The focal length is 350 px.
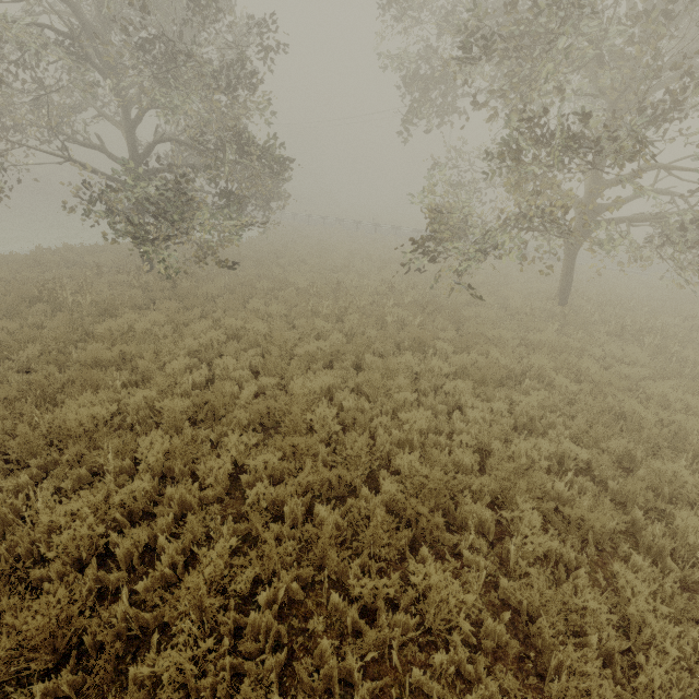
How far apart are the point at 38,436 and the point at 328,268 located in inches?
526

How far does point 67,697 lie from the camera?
294 cm

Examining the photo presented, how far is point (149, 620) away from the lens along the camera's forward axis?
3.37 meters

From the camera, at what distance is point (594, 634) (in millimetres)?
3279

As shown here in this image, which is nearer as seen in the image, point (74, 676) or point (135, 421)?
point (74, 676)

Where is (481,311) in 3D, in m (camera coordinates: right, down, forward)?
(4.40, -1.26, 11.69)

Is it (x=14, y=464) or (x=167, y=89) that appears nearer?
(x=14, y=464)

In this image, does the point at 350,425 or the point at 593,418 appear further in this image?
the point at 593,418

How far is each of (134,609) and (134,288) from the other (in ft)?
35.1

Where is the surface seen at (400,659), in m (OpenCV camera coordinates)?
(0.48, 2.92, 3.29)

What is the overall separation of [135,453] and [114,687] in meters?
2.72

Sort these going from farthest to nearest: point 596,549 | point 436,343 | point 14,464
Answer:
point 436,343, point 14,464, point 596,549

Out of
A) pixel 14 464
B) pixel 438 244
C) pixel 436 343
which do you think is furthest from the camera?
pixel 438 244

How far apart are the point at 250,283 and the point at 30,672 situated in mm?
11489

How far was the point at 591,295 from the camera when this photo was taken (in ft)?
43.3

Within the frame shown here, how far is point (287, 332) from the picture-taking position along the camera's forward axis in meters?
9.19

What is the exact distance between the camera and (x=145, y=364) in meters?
7.22

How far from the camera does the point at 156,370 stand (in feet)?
23.5

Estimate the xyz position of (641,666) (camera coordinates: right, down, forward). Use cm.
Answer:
(265, 288, 317)

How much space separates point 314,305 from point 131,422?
6185 millimetres

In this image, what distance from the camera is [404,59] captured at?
1196 cm

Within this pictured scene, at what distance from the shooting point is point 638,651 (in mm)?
3383

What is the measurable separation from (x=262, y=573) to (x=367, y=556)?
45.6 inches
